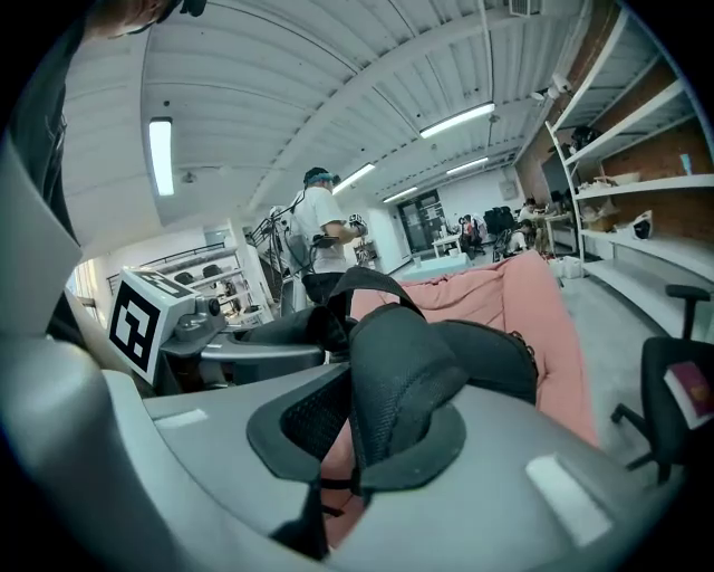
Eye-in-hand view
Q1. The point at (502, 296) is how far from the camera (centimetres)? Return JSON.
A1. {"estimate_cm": 40}

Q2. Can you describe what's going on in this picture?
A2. A fisheye view shows a busy indoor workspace with a white ceiling, long strip lights and open shelving. A person in a white T-shirt and dark cap stands near a pink fabric-covered surface with a black bag-like item on it, while other people are gathered in the background. Grey gripper parts and a box with a black-and-white marker fill much of the foreground.

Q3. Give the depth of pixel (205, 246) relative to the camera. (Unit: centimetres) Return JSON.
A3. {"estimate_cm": 691}

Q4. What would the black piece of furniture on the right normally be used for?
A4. It is an office chair, normally used for sitting at a desk or table.

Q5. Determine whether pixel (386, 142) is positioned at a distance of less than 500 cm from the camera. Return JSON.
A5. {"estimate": true}

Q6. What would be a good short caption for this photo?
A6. Gripper's-eye view of a busy workshop

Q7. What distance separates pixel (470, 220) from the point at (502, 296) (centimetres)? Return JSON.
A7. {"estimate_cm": 507}

